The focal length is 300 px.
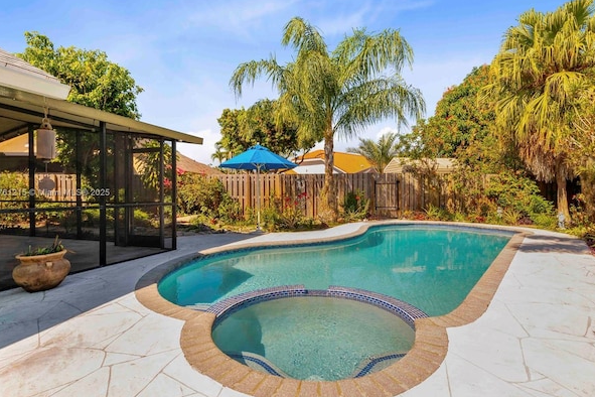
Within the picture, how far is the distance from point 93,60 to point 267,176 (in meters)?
8.72

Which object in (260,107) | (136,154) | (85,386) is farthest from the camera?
(260,107)

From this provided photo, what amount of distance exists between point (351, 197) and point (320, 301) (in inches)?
341

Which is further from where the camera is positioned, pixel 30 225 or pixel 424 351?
pixel 30 225

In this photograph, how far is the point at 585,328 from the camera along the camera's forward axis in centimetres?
294

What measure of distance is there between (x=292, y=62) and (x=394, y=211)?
24.2 ft

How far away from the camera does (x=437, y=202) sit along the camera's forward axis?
12822 millimetres

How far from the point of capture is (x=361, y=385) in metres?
2.16

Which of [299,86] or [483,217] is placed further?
[483,217]

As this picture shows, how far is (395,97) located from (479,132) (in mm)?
10737

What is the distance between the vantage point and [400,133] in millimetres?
11903

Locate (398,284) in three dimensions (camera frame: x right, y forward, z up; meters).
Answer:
(1.75, 5.24, -1.49)

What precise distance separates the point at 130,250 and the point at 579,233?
11.7 metres

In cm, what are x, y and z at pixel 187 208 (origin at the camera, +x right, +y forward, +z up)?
(-462, 1288, -39)

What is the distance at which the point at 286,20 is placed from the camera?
1032 cm

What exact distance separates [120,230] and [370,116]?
861 centimetres

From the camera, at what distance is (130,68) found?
43.6 ft

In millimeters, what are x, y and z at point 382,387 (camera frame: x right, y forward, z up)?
(591, 2120, -1312)

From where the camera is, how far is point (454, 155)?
1871 cm

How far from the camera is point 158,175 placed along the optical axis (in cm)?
674

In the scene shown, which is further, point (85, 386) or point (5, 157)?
point (5, 157)

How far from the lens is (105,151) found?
546 centimetres

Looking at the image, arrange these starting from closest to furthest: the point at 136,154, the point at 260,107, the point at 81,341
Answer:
the point at 81,341
the point at 136,154
the point at 260,107
